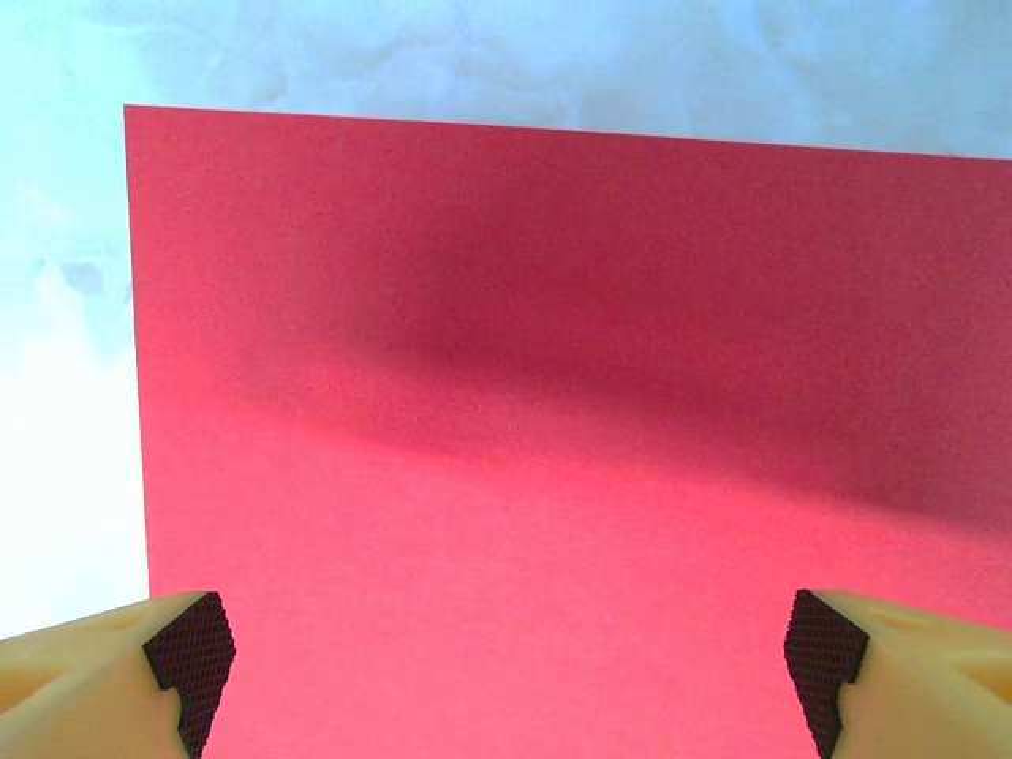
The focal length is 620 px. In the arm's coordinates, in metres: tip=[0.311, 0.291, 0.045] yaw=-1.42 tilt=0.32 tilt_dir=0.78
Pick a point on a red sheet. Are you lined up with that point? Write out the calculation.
Red sheet: pixel (517, 411)
Spot straight below the gripper: (542, 523)
Gap right in the picture ≈ -0.004 m
Gap up in the picture ≈ 0.024 m
Picture right, in the arm's axes = (cos(yaw), sin(yaw)) = (cos(-1.42), sin(-1.42)) = (0.150, -0.989)
Picture up, in the arm's axes = (-sin(yaw), cos(yaw)) = (0.989, 0.150)
Move = gap right × picture right + gap up × picture up = -0.004 × (0.150, -0.989) + 0.024 × (0.989, 0.150) = (0.023, 0.008) m
New position = tip + move = (0.311, 0.291) + (0.023, 0.008) = (0.334, 0.299) m
Length of the move = √(0.023² + 0.008²) = 0.024 m
Lined up (within 0.02 m)? 0.024 ≥ 0.02, so no
